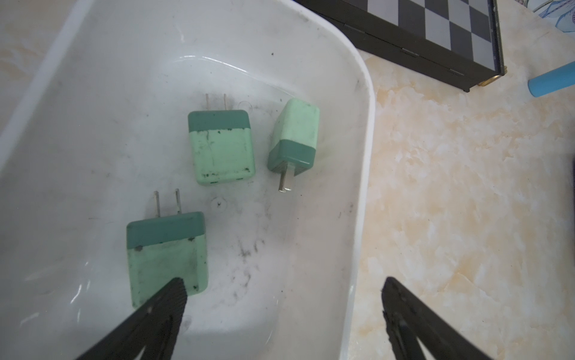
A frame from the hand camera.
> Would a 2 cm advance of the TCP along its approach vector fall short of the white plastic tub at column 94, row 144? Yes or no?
yes
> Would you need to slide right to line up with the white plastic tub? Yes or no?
no
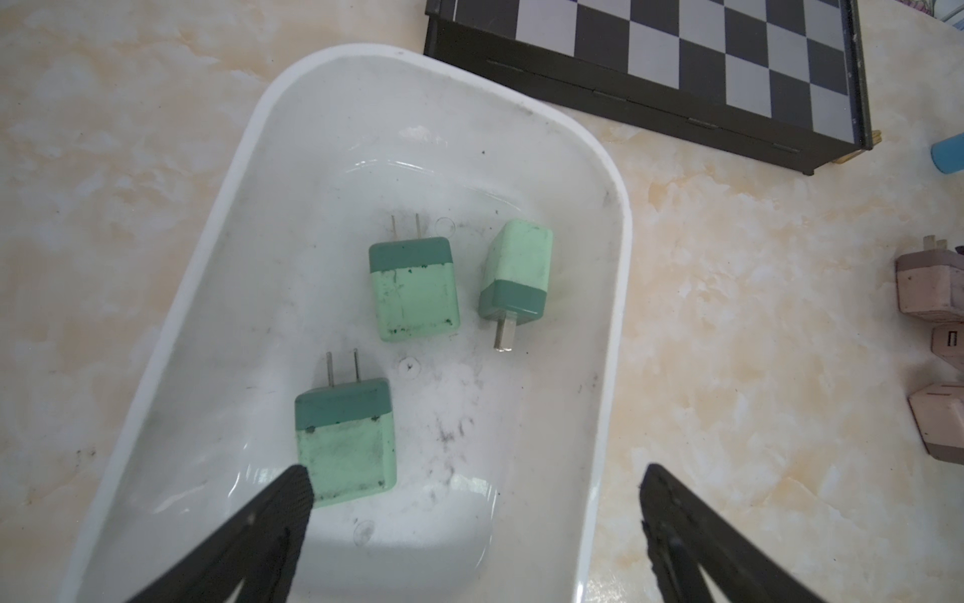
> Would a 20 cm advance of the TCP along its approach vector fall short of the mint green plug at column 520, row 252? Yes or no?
no
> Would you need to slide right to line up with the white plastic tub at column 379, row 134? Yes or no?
no
